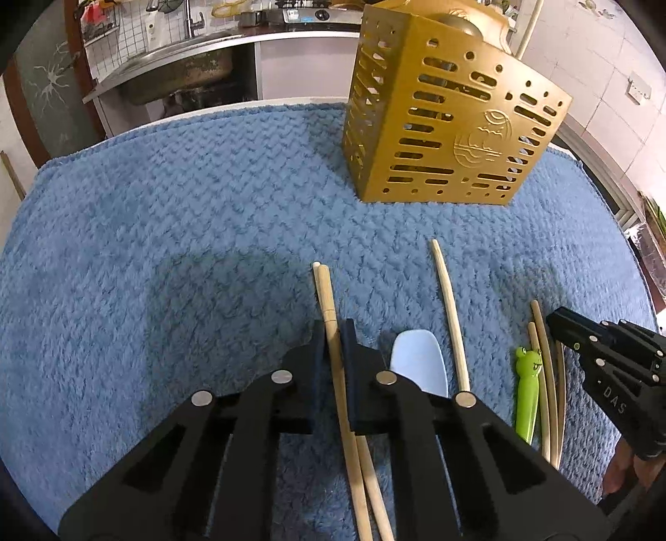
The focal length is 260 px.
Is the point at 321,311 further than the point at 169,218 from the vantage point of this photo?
No

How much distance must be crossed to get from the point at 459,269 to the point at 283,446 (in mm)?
147

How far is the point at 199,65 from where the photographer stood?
1.943ft

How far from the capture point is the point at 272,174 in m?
0.18

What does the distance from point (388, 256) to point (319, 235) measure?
0.04m

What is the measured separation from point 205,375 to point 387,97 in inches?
6.65

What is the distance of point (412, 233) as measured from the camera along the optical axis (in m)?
0.17

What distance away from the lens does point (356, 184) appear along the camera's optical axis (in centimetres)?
18.2

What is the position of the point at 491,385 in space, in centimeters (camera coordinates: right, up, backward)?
(9.3, -7.0, -11.7)

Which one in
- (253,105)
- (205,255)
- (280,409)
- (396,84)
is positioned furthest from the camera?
(253,105)

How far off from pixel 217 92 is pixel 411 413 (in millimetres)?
1442

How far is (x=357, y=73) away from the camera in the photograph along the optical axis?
0.14m

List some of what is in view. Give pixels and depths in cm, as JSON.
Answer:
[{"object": "gold slotted utensil holder", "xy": [449, 120], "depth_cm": 12.2}, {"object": "light blue spoon", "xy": [419, 361], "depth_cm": 11.5}, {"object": "steel sink", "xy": [179, 70], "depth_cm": 56.7}, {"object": "blue towel", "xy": [165, 232], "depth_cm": 14.8}, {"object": "green frog-handled utensil", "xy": [528, 394], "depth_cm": 10.7}, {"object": "single chopstick", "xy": [449, 313], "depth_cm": 13.5}]

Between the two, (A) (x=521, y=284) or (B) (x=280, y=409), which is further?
(A) (x=521, y=284)

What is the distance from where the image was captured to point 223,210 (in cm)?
16.1

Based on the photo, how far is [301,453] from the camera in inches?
3.76

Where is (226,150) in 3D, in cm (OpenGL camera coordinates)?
(-9.3, 10.0, -19.6)

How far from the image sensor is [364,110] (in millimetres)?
145
